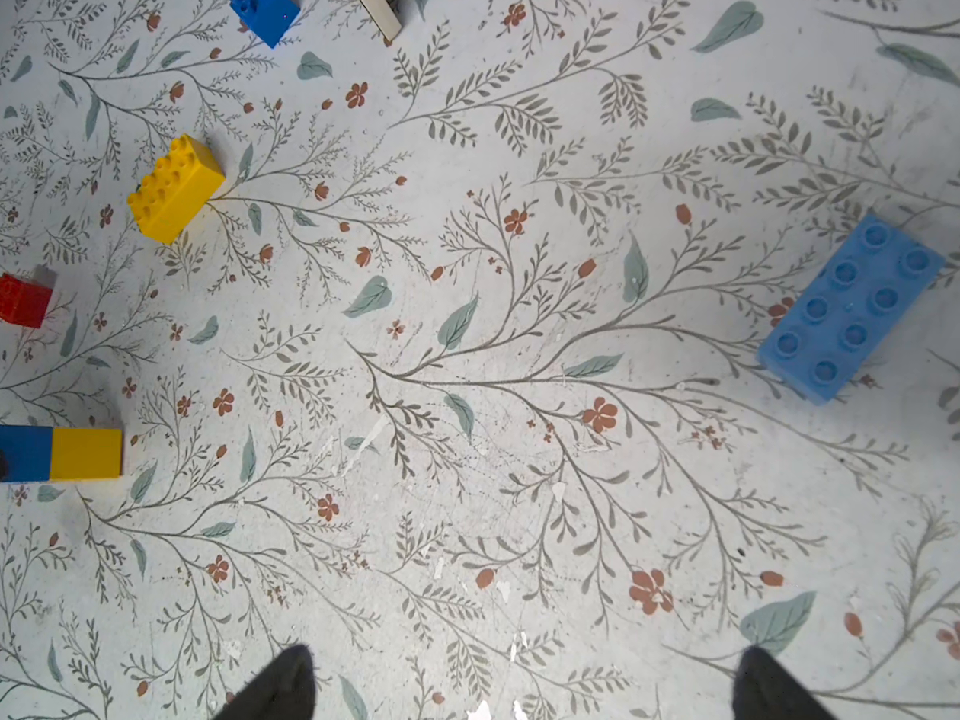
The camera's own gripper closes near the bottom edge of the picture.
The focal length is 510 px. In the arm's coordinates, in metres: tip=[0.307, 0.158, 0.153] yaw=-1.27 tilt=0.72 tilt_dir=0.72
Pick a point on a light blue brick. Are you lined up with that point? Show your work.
Light blue brick: at (852, 308)
Going straight down, the gripper lands at: (638, 564)
Error right in the picture ≈ 0.087 m
Error up in the picture ≈ 0.095 m
Picture right, in the arm's axes = (cos(yaw), sin(yaw)) = (cos(-1.27), sin(-1.27)) = (0.296, -0.955)
Picture up, in the arm's axes = (-sin(yaw), cos(yaw)) = (0.955, 0.296)
Move = error right × picture right + error up × picture up = 0.087 × (0.296, -0.955) + 0.095 × (0.955, 0.296) = (0.116, -0.055) m
Goal = tip + move = (0.307, 0.158) + (0.116, -0.055) = (0.423, 0.103) m
Length of the move = √(0.116² + (-0.055)²) = 0.128 m
Lined up (within 0.02 m)? 0.128 ≥ 0.02, so no
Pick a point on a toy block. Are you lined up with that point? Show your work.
Toy block: at (56, 455)
Going straight down, the gripper lands at: (638, 564)
Error right in the picture ≈ -0.337 m
Error up in the picture ≈ 0.047 m
Picture right, in the arm's axes = (cos(yaw), sin(yaw)) = (cos(-1.27), sin(-1.27)) = (0.296, -0.955)
Picture up, in the arm's axes = (-sin(yaw), cos(yaw)) = (0.955, 0.296)
Move = error right × picture right + error up × picture up = -0.337 × (0.296, -0.955) + 0.047 × (0.955, 0.296) = (-0.055, 0.336) m
Goal = tip + move = (0.307, 0.158) + (-0.055, 0.336) = (0.252, 0.494) m
Length of the move = √((-0.055)² + 0.336²) = 0.340 m
Lined up (within 0.02 m)? 0.340 ≥ 0.02, so no
